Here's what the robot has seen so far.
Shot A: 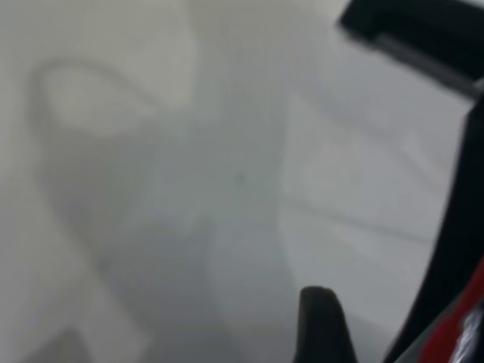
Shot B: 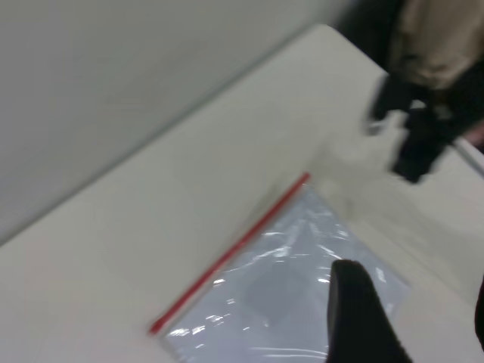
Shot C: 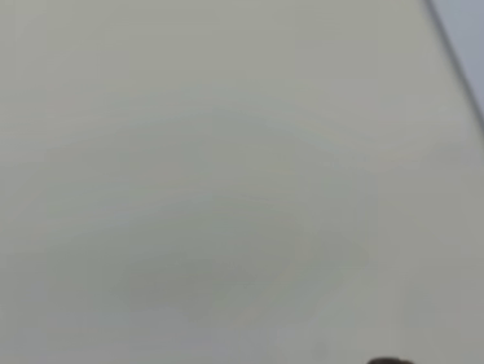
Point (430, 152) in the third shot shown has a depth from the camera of 50.7 centimeters.
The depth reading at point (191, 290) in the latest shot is 46.1 centimeters.
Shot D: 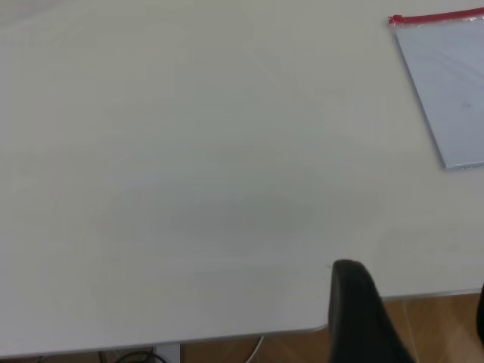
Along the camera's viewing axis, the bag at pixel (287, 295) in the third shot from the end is 58.4 centimeters out.
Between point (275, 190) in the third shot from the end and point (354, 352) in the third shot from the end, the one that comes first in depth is point (354, 352) in the third shot from the end.
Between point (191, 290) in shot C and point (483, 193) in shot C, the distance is 18.9 centimeters.
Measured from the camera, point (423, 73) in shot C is 53.6 centimeters away.
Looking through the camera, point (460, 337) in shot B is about 12.1 centimeters away.
